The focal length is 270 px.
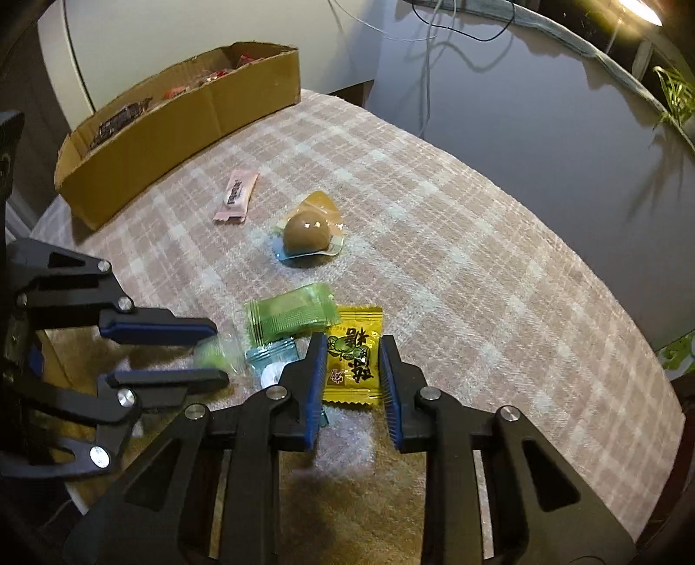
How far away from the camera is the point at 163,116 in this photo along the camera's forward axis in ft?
0.465

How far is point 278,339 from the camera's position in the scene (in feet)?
0.410

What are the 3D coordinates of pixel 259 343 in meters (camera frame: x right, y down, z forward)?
(-0.044, 0.034, 0.123)

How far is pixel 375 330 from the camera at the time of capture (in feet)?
0.410

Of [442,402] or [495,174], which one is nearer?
[442,402]

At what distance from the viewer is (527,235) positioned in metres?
0.169

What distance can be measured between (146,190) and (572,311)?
352mm

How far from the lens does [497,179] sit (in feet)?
1.780

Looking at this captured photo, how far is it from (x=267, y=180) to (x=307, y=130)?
7.3 cm

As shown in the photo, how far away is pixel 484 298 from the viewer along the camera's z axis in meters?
0.143

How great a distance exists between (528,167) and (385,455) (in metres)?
0.615

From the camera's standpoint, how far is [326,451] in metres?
0.102

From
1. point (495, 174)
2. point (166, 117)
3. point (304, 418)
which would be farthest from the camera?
point (495, 174)

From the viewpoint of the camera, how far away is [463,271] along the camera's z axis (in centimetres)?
15.1

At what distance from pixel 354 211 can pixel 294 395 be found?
0.397ft

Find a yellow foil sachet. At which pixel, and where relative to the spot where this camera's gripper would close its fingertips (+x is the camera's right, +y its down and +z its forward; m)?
[353, 352], offset (0.001, -0.001, -0.011)

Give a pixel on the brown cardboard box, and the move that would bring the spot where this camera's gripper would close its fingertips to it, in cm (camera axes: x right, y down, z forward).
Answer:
(183, 125), offset (-13.8, -15.8, 3.4)

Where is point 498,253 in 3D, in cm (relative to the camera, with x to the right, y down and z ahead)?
(9.9, -1.4, 15.9)

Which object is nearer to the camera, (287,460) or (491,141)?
(287,460)
